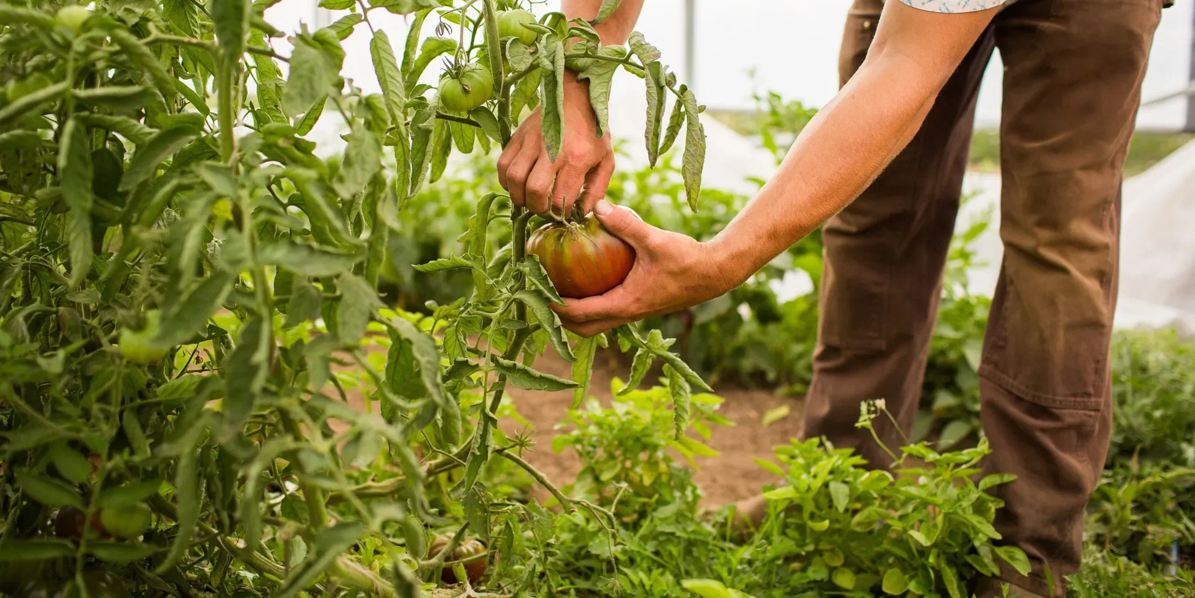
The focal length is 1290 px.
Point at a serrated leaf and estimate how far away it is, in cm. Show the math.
Location: (76, 195)
Edges: (73, 119), (81, 281)
Apparent size = √((81 - 73)² + (281 - 119)²) = 162 px
Physical size ≈ 10.6 cm
Depth = focal length · physical size / apparent size = 1290 · 10.6 / 162 = 84.4 cm
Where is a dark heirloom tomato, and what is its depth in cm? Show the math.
Location: (581, 257)
Edges: (527, 240), (630, 271)
Apparent size = √((630 - 527)² + (271 - 240)²) = 108 px
Physical size ≈ 9.6 cm
Depth = focal length · physical size / apparent size = 1290 · 9.6 / 108 = 114.7 cm
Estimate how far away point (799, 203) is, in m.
1.211
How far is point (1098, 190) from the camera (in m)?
1.390
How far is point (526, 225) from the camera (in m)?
1.179
